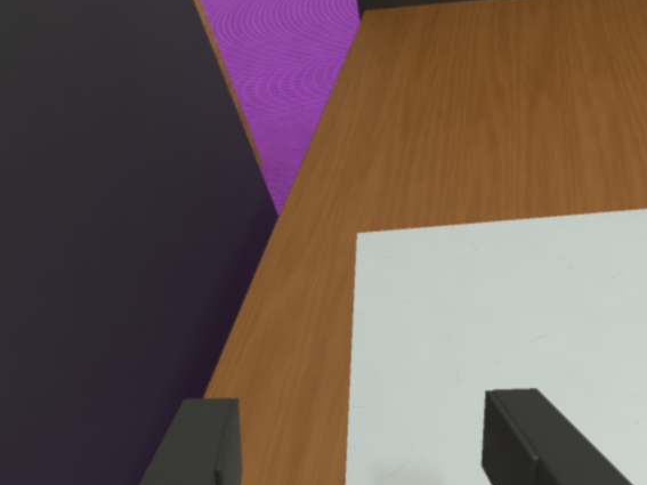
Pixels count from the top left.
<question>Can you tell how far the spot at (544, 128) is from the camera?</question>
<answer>I'd estimate 55.4 centimetres.</answer>
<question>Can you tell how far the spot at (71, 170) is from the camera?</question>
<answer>I'd estimate 67.6 centimetres.</answer>
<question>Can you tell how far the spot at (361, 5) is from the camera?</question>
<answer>I'd estimate 82.4 centimetres.</answer>
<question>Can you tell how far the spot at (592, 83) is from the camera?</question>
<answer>I'd estimate 58.6 centimetres.</answer>
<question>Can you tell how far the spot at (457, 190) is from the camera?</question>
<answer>I'd estimate 52.1 centimetres.</answer>
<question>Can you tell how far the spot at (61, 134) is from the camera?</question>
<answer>I'd estimate 65.7 centimetres.</answer>
